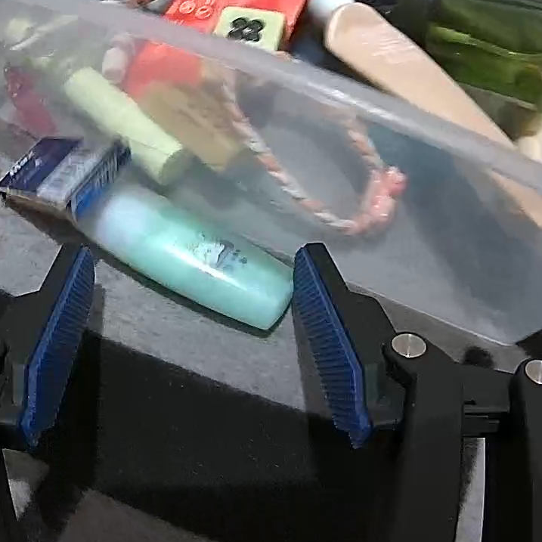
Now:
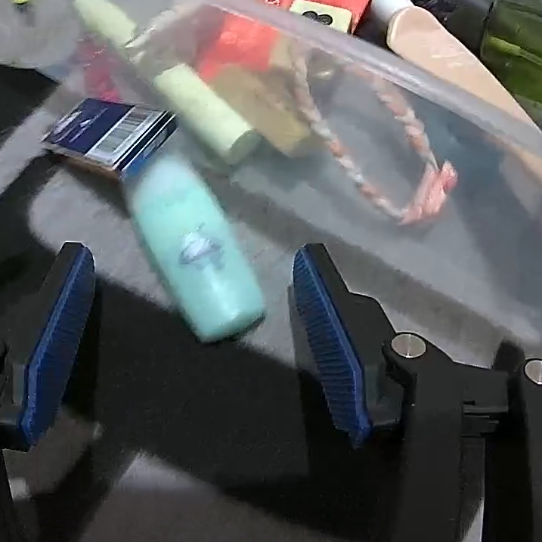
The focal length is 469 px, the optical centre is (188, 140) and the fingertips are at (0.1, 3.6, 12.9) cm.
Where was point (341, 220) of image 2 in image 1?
[284, 234]
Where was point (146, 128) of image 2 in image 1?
[93, 163]
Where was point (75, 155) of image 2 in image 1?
[27, 195]
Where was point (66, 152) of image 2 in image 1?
[18, 193]
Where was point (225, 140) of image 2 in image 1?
[156, 160]
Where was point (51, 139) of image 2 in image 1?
[6, 181]
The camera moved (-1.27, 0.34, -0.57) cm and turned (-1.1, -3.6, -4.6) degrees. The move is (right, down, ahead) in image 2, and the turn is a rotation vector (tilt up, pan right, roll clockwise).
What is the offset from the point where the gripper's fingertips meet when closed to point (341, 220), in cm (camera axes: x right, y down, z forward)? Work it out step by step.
Match in image 1: (284, 234)
Lens distortion: too large to triangulate
Depth by eye ≈ 13.2 cm
Right of the camera ≈ 4.5 cm
Down from the camera ≈ 2.4 cm
Offset = (right, down, depth) − fingertips = (4.5, 2.4, 13.2) − (0.1, 3.6, 12.9) = (4.4, -1.2, 0.3) cm
Between the fingers? maybe
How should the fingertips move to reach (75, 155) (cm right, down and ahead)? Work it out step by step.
Match in image 1: (27, 195)
Lens distortion: too large to triangulate
Depth by eye ≈ 15.0 cm
Right of the camera = (x − centre x) × depth ÷ focal length = (75 − 188) × 15.0 ÷ 469 = -3.6 cm
Down from the camera = (y − centre y) × depth ÷ focal length = (155 − 140) × 15.0 ÷ 469 = 0.5 cm
Offset = (right, down, depth) − fingertips = (-3.6, 0.5, 15.0) − (0.1, 3.6, 12.9) = (-3.7, -3.1, 2.1) cm
Between the fingers? no
